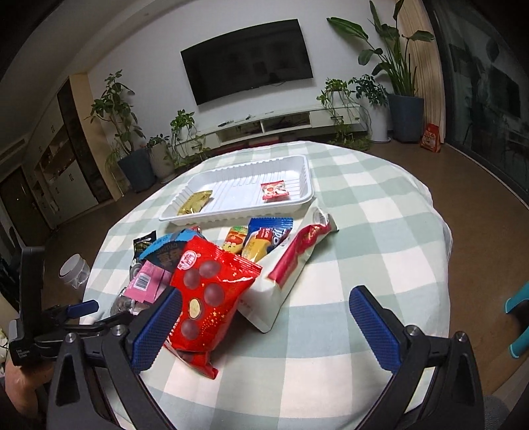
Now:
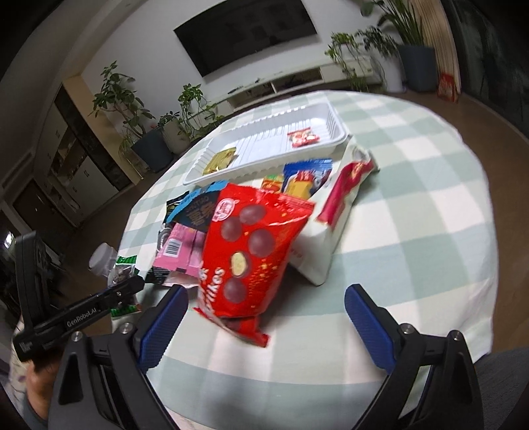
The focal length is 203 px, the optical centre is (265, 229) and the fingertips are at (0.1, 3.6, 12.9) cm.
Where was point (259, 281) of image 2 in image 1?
[209, 325]
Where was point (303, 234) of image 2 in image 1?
[253, 289]
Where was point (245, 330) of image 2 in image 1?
[197, 363]
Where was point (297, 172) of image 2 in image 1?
[259, 229]
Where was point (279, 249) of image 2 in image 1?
[227, 302]
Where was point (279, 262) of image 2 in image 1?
[226, 312]
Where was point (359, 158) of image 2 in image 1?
[318, 220]
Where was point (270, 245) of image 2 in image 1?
[220, 298]
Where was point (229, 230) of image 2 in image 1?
[189, 279]
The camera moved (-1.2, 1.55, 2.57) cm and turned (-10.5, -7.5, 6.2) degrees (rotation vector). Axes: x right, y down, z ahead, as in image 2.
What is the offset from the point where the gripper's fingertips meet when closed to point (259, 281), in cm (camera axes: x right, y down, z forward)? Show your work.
Match in image 1: (209, 325)
Lens distortion: too large to triangulate
Depth ≈ 12.2 cm
Right of the camera = (x − centre x) × depth ÷ focal length = (259 − 265) × 12.2 ÷ 203 = -0.4 cm
Down from the camera = (y − centre y) × depth ÷ focal length = (281 − 229) × 12.2 ÷ 203 = 3.1 cm
From the fingertips = (right, down, depth) − fingertips = (-0.4, 3.1, 12.2) − (0.1, 3.6, 12.9) = (-0.5, -0.5, -0.7) cm
Between the fingers? yes
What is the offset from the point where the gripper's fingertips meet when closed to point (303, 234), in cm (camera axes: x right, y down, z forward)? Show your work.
Match in image 1: (253, 289)
Lens distortion: too large to triangulate
Depth ≈ 15.0 cm
Right of the camera = (x − centre x) × depth ÷ focal length = (303 − 265) × 15.0 ÷ 203 = 2.8 cm
Down from the camera = (y − centre y) × depth ÷ focal length = (234 − 229) × 15.0 ÷ 203 = 0.4 cm
From the fingertips = (right, down, depth) − fingertips = (2.8, 0.4, 15.0) − (0.1, 3.6, 12.9) = (2.7, -3.2, 2.1) cm
Between the fingers? no
